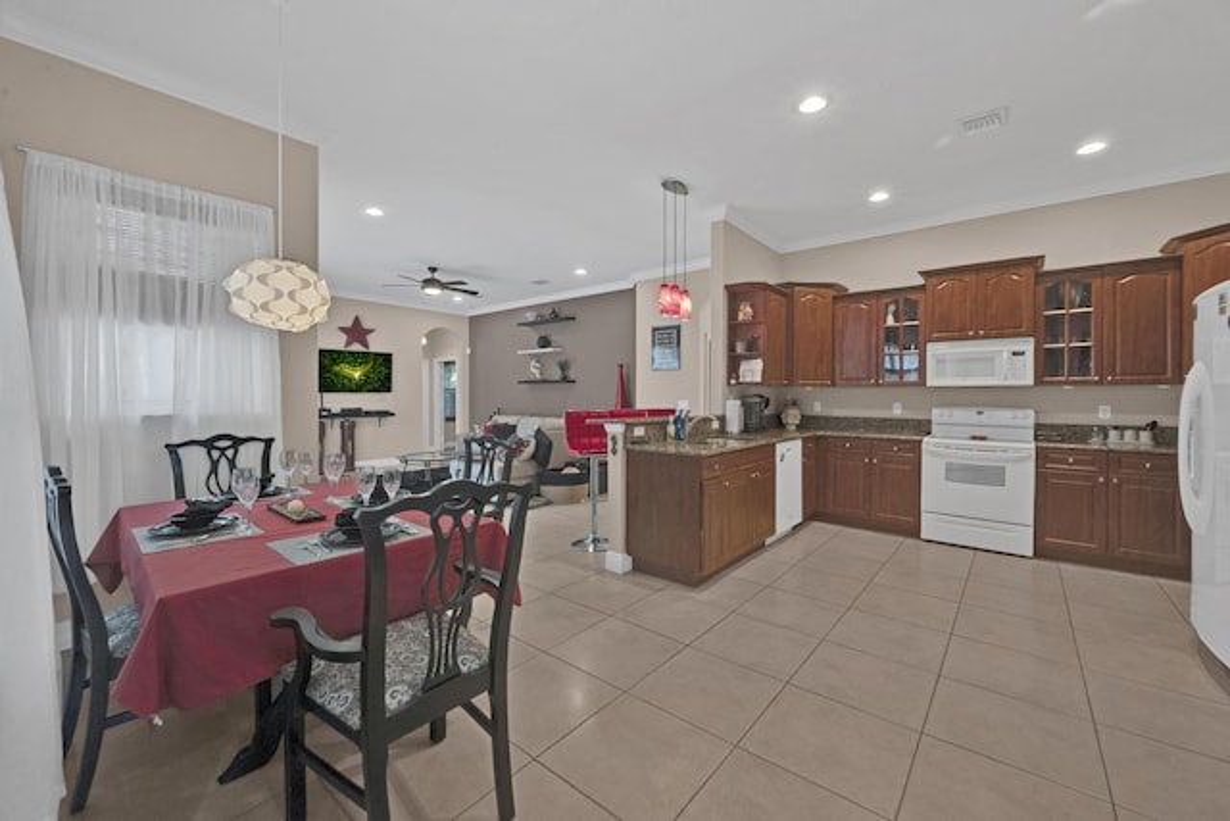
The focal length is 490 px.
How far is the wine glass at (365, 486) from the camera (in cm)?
219.3
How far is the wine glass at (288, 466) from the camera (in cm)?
244.3
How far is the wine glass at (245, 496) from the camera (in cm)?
194.9
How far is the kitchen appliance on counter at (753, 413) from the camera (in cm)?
482.4
